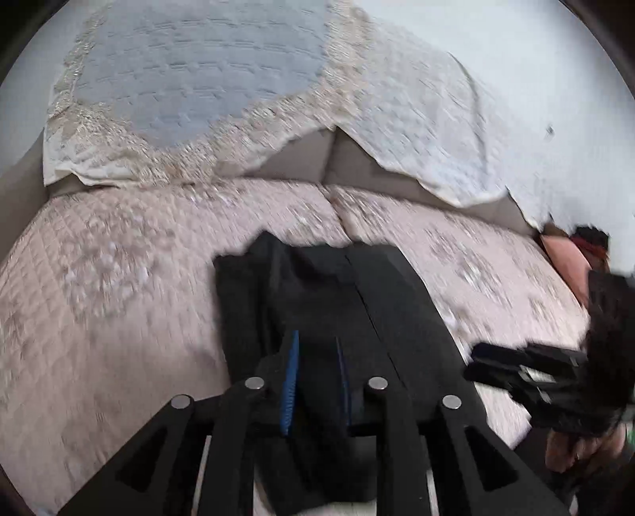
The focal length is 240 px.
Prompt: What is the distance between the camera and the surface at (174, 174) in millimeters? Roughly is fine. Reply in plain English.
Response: 370 millimeters.

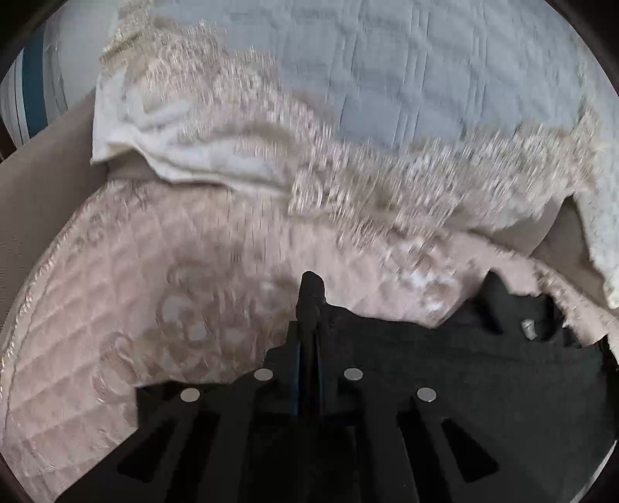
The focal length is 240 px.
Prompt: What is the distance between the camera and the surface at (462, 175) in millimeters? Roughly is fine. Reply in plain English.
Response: 168 millimeters.

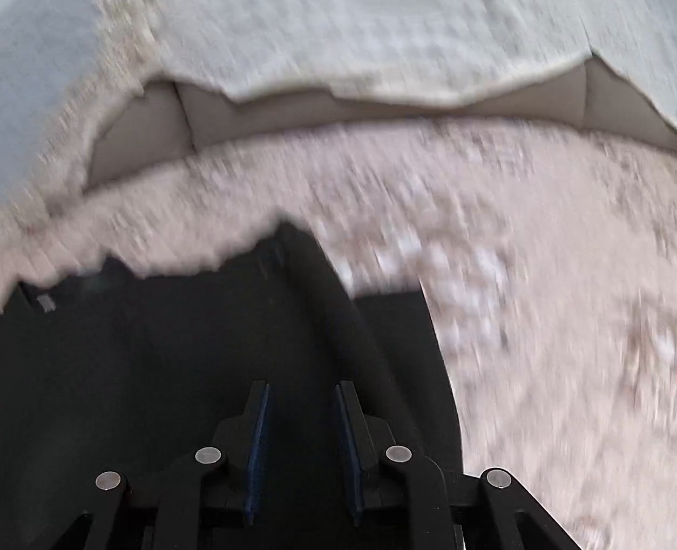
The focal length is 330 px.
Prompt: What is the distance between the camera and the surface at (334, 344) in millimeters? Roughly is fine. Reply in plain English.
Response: 161 millimeters.

